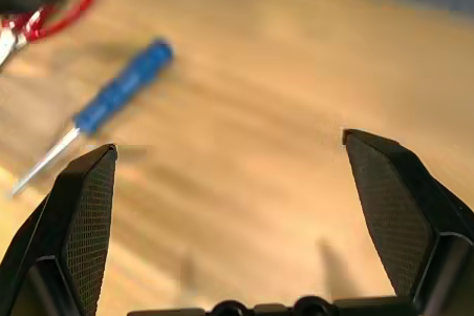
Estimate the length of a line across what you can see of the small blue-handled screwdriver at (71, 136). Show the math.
Real size ≈ 15.6 cm
Edges: (12, 192), (168, 46)
Size in pixels = √((168 - 12)² + (192 - 46)²) = 214 px
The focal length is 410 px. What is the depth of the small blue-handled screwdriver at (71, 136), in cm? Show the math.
Depth = focal length × real size / size in pixels = 410 × 15.6 / 214 = 29.9 cm
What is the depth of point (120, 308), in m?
0.251
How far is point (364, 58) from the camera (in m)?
0.296
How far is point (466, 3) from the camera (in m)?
0.288
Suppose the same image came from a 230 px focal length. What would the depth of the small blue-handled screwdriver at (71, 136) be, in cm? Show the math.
Depth = focal length × real size / size in pixels = 230 × 15.6 / 214 = 16.8 cm
